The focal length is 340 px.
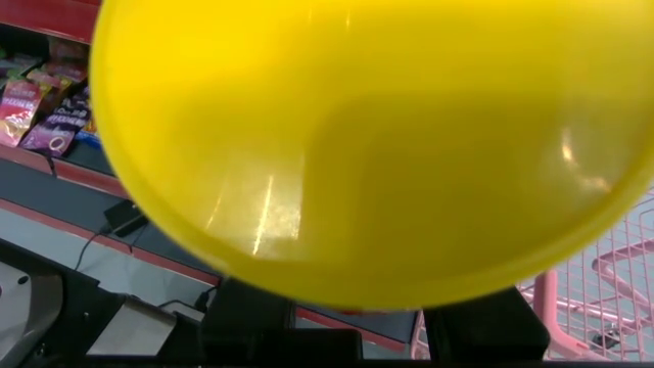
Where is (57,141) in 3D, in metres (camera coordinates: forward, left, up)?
(0.735, 0.588, 0.094)

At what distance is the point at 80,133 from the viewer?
28.93 inches

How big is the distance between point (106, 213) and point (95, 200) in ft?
0.275

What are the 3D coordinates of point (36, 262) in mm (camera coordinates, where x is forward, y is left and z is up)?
(298, 257, -69)

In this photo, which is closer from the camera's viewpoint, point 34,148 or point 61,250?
point 34,148

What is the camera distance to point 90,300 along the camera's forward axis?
0.292 meters

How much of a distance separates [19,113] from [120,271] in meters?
0.542

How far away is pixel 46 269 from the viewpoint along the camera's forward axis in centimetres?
29.6

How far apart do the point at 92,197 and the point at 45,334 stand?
100.4 centimetres

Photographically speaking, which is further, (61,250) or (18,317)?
(61,250)

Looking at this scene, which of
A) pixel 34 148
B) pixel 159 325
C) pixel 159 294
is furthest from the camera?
pixel 159 294

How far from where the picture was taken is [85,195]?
44.41 inches

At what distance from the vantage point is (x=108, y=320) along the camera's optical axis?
276 millimetres

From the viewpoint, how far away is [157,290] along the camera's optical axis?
1051 millimetres

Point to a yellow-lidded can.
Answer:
(378, 143)

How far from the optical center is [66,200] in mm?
1124

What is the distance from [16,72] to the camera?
85.6cm

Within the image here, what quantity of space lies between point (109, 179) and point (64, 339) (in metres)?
0.520
